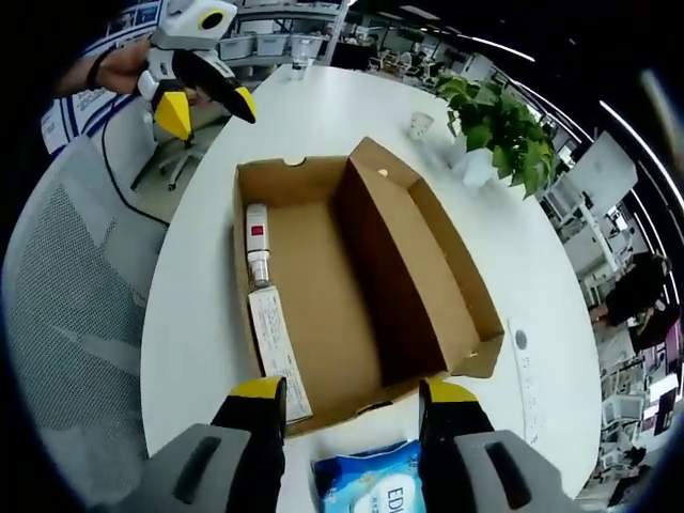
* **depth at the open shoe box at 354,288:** 0.29 m.
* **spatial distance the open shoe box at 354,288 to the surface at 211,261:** 0.20 m.
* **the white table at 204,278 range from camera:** 0.24 m.
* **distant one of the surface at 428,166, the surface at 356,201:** The surface at 428,166.
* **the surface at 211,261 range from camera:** 0.26 m.
